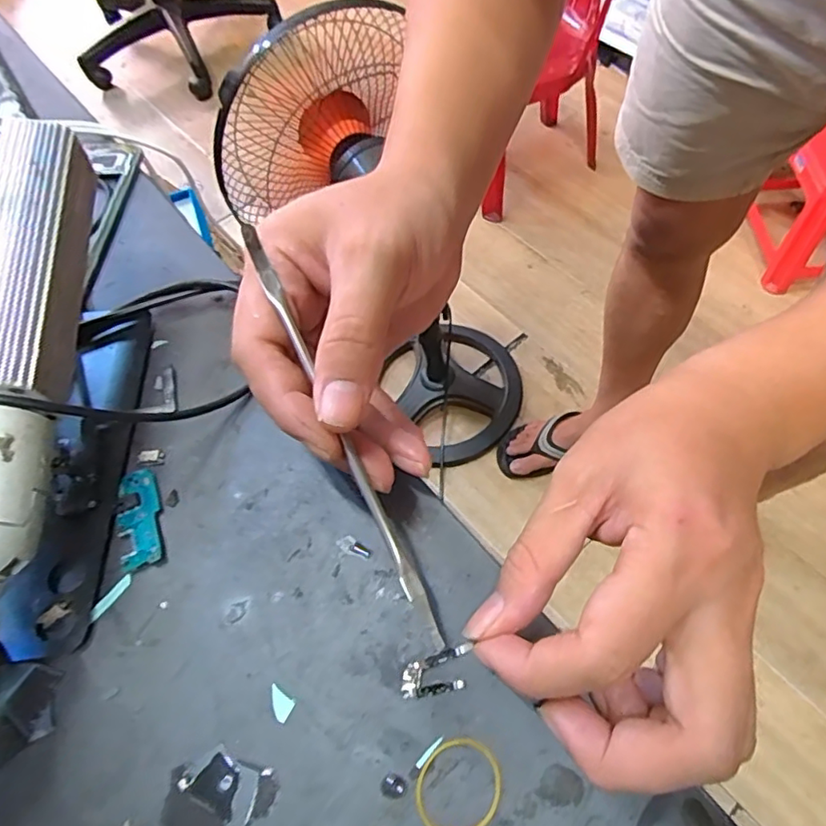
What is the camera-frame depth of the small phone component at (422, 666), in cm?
20.8
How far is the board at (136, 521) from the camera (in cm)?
23.9
